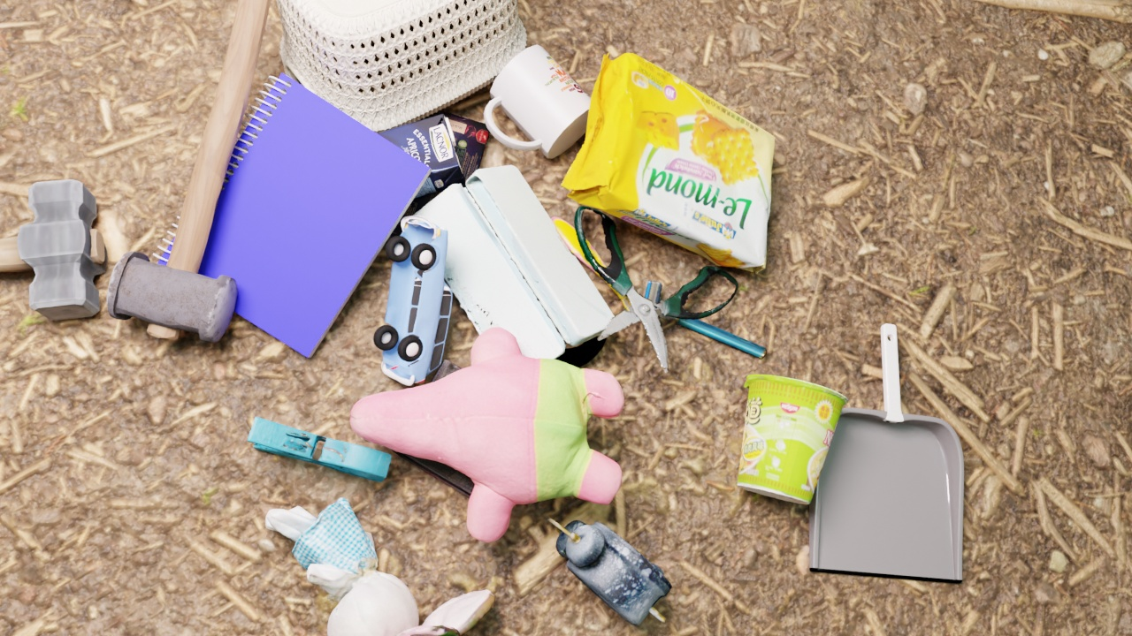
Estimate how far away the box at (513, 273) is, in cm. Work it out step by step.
Opposite edges: (451, 184), (565, 354)
Real size ≈ 19.9 cm
Apparent size = √((565 - 451)² + (354 - 184)²) = 205 px
Focal length ≈ 810 px
Distance from the camera = focal length × real size / apparent size = 810 × 19.9 / 205 = 78.6 cm
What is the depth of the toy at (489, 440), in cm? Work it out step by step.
Opposite edges: (350, 411), (622, 411)
Real size ≈ 23.7 cm
Apparent size = 622 - 350 = 272 px
Distance from the camera = focal length × real size / apparent size = 810 × 23.7 / 272 = 70.6 cm
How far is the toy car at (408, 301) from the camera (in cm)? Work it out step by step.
Opposite edges: (426, 221), (404, 386)
Real size ≈ 15.3 cm
Apparent size = √((426 - 404)² + (386 - 221)²) = 166 px
Distance from the camera = focal length × real size / apparent size = 810 × 15.3 / 166 = 74.7 cm
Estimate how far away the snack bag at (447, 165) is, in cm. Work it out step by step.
Opposite edges: (483, 124), (408, 213)
Real size ≈ 12.0 cm
Apparent size = √((483 - 408)² + (213 - 124)²) = 116 px
Distance from the camera = focal length × real size / apparent size = 810 × 12.0 / 116 = 83.8 cm
